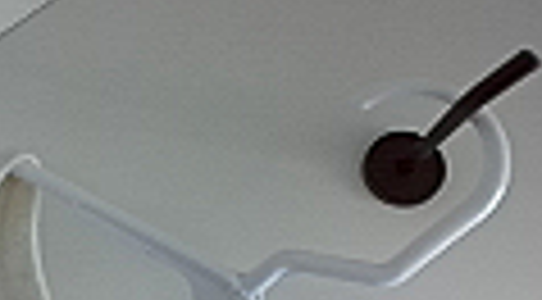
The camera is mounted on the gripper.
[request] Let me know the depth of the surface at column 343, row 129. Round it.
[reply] 0.26 m.
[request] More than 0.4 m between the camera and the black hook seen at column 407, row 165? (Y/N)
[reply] N.
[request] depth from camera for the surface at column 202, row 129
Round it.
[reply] 0.25 m.
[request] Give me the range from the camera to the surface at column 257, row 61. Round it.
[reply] 0.27 m.
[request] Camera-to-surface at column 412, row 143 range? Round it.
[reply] 0.25 m.
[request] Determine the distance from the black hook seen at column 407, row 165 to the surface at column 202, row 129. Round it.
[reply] 0.12 m.
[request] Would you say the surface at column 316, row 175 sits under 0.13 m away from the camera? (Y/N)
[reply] N.
